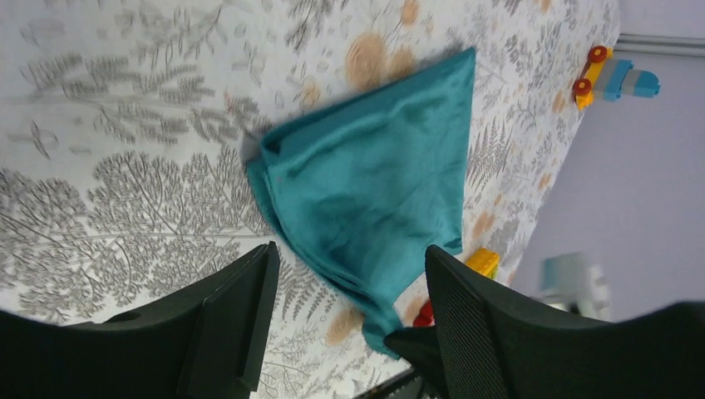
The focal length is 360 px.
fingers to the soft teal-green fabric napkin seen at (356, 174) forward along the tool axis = 0.107 m
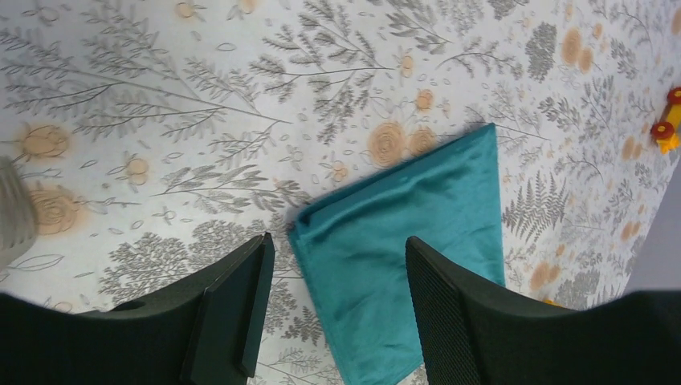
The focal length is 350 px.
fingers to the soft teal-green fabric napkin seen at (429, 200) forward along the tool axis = 0.132 m
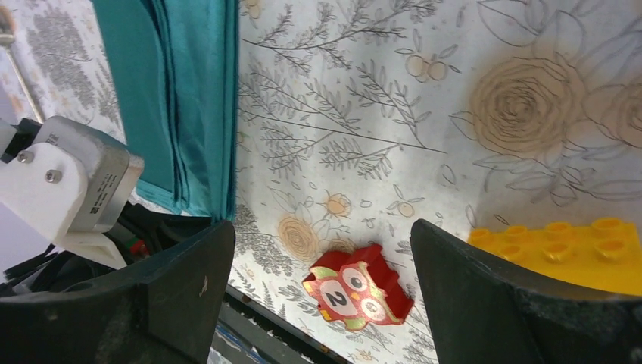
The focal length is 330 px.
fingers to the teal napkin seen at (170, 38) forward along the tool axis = 0.151 m
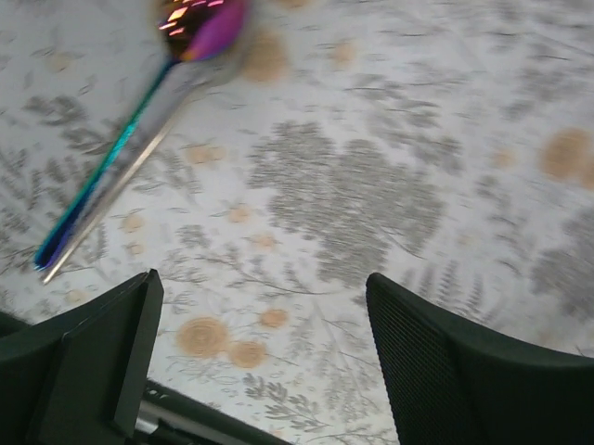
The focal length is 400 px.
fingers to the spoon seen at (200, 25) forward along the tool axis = 0.125 m
